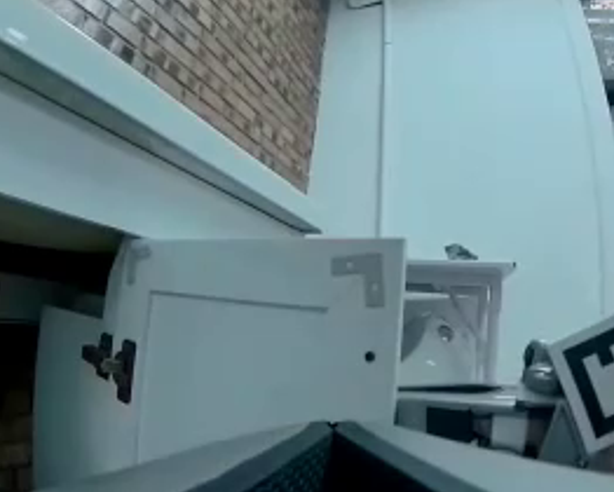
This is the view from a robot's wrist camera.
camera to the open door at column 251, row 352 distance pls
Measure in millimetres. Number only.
262

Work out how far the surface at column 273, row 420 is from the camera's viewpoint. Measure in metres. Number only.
0.242

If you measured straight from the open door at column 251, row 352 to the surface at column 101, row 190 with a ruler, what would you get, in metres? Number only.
0.213

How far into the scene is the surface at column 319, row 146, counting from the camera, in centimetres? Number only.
171.8

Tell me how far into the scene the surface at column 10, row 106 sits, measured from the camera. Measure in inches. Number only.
9.0

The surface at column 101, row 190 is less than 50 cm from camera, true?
yes

